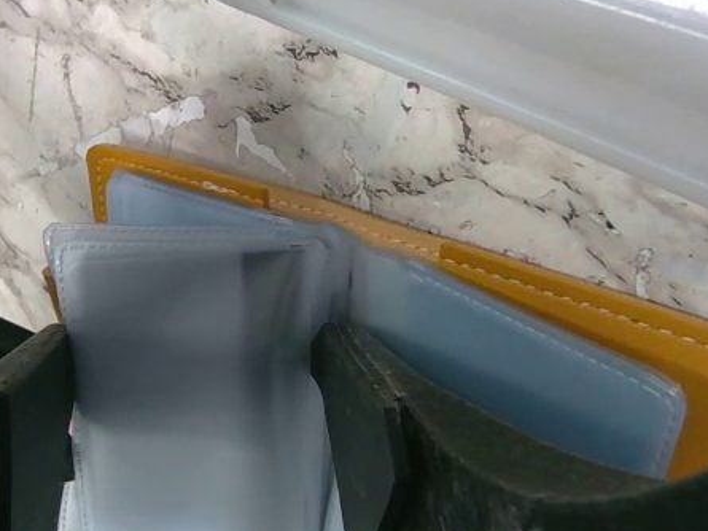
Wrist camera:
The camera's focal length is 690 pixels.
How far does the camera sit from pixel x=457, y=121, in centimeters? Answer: 12.7
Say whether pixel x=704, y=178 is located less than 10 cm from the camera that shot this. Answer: yes
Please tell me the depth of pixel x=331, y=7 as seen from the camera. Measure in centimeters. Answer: 9.4
